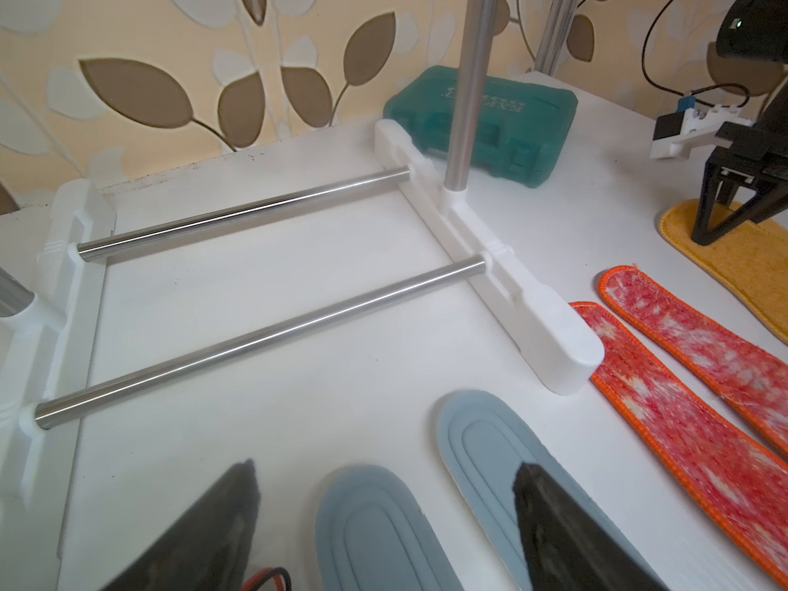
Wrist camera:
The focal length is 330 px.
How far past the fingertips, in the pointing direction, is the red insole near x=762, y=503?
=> In the pointing direction, the distance still to close between the jaws and the red insole near x=762, y=503 is 6.7 cm.
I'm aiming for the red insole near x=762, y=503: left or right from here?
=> From the hand's current position, the red insole near x=762, y=503 is to the right.
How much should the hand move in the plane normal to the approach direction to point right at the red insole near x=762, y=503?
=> To center the red insole near x=762, y=503 on the tool axis, the gripper moves 23.7 cm right and 11.7 cm down.
